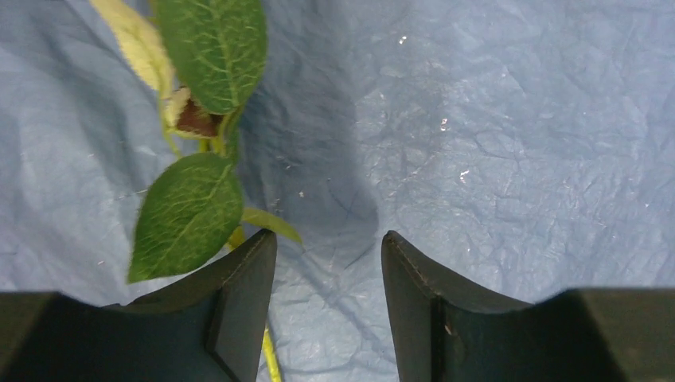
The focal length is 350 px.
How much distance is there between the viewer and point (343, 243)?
0.534 ft

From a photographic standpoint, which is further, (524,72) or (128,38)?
(524,72)

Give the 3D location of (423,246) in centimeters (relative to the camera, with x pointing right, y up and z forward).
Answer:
(4.4, -2.5, 16.7)

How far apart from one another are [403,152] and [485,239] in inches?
2.39

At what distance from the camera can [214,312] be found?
7.1cm

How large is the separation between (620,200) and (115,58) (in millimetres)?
234

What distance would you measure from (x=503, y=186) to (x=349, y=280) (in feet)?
0.280

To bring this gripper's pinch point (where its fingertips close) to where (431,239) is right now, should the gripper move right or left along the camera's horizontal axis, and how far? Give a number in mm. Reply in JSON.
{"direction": "right", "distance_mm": 50}

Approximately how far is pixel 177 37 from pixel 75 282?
0.431 ft

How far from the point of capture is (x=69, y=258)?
151mm

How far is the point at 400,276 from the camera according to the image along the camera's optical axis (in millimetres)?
103

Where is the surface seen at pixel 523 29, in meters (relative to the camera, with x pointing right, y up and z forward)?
(0.079, 0.069, 0.141)

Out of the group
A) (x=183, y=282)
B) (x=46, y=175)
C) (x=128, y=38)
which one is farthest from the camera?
(x=46, y=175)

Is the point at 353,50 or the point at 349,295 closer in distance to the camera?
the point at 353,50

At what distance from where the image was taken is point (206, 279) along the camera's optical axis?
8.9 centimetres

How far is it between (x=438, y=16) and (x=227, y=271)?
4.91 inches

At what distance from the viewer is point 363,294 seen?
0.564 feet

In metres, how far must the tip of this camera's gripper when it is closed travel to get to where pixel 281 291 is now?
0.041

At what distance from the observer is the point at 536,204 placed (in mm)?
164

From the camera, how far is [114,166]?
13.9cm

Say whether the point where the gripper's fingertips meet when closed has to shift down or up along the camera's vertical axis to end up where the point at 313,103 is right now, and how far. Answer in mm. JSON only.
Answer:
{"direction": "up", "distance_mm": 57}

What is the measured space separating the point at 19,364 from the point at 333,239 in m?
0.134

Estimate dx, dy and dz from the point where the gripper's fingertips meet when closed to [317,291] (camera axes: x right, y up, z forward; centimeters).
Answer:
(-0.5, -2.9, 2.0)

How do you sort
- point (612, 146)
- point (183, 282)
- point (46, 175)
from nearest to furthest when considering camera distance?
point (183, 282) < point (46, 175) < point (612, 146)

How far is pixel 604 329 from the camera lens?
0.104 feet

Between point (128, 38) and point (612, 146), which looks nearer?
point (128, 38)

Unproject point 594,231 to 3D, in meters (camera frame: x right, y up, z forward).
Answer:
(0.130, -0.018, 0.170)
